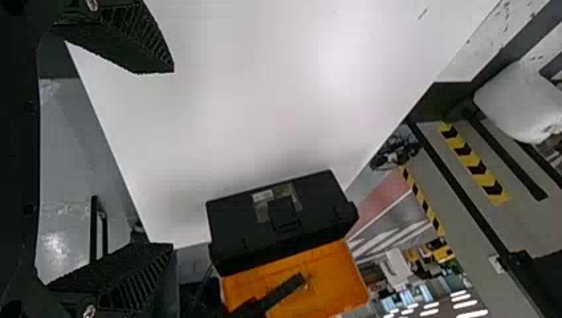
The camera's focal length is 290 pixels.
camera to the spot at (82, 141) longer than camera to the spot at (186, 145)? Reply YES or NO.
YES
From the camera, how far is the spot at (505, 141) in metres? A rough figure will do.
2.4 m
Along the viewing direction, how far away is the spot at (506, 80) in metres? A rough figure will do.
2.0 m
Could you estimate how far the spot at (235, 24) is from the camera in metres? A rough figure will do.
0.3 m
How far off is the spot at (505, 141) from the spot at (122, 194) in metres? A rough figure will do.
3.0 m
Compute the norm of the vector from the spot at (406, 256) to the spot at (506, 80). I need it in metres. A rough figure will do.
9.0 m
